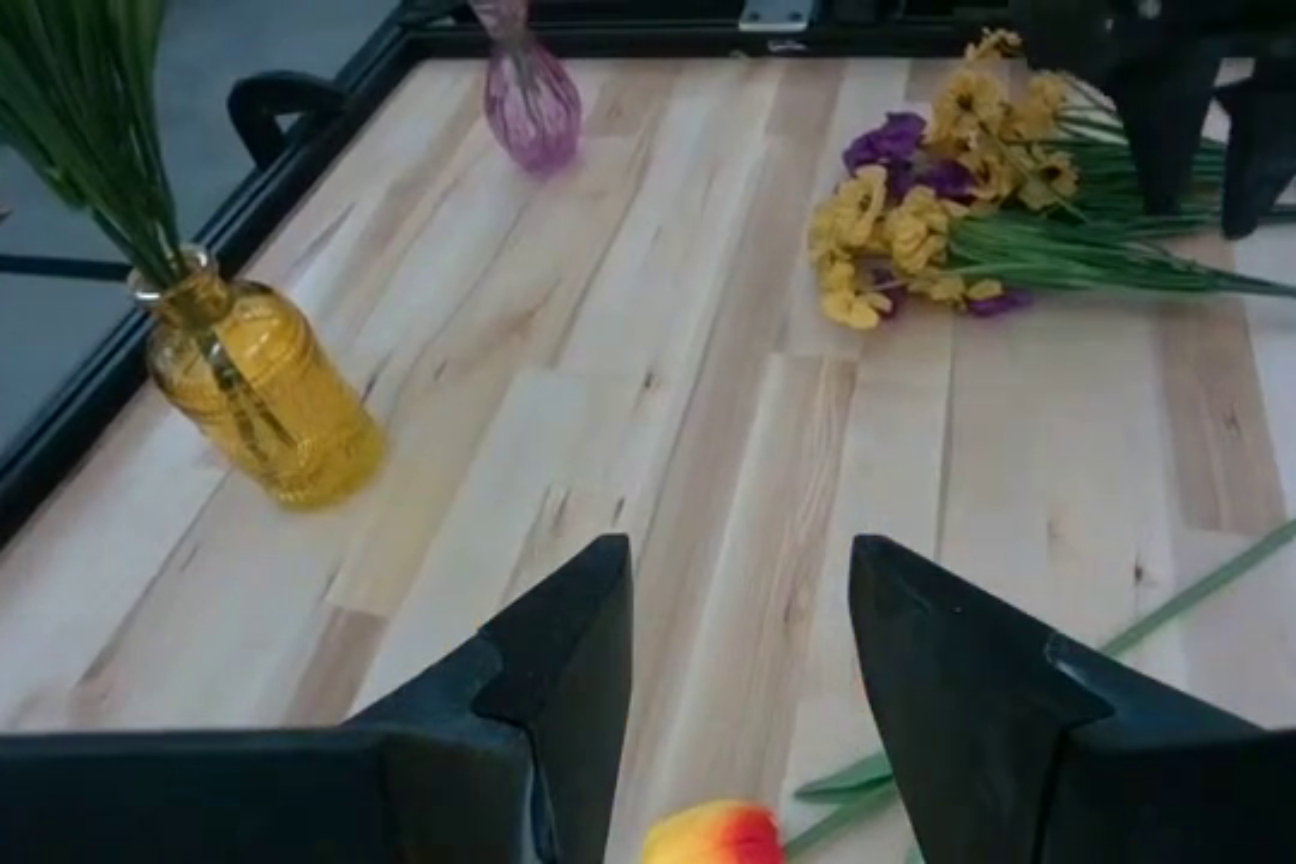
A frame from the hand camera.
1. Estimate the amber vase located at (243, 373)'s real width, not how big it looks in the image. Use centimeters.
about 6.4 centimeters
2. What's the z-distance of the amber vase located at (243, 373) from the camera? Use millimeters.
about 318 millimeters
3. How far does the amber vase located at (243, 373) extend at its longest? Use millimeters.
about 122 millimeters
